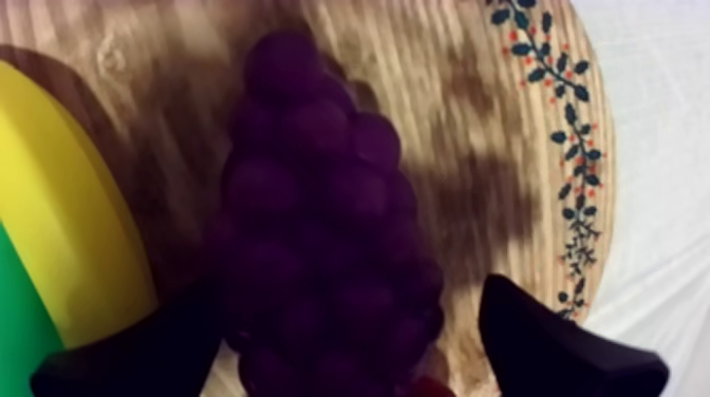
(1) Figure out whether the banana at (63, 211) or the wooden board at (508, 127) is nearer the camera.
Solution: The banana.
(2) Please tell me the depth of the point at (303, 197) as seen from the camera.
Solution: Roughly 9.4 cm.
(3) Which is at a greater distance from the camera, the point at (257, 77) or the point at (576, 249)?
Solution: Looks like the point at (576, 249).
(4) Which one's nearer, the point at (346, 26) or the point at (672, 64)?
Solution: Going with the point at (346, 26).
